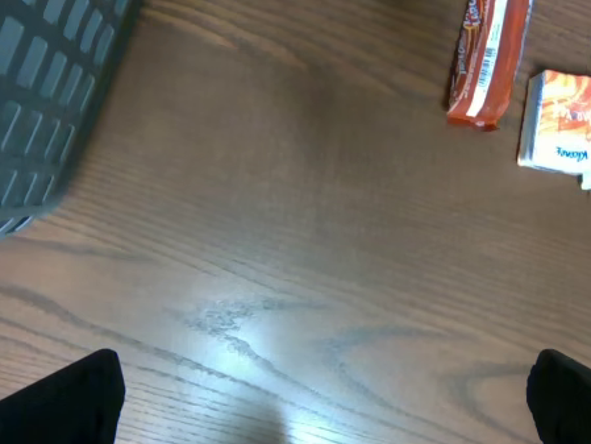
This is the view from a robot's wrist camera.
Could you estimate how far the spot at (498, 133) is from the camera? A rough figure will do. 35 centimeters
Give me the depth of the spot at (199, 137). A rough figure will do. 34 centimeters
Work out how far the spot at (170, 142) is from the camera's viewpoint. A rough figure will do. 34 centimeters
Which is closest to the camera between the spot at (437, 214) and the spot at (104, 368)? the spot at (104, 368)
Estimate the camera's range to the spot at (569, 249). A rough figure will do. 35 centimeters
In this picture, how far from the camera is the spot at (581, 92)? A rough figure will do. 31 centimeters
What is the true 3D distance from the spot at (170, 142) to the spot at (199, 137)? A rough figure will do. 2 centimeters
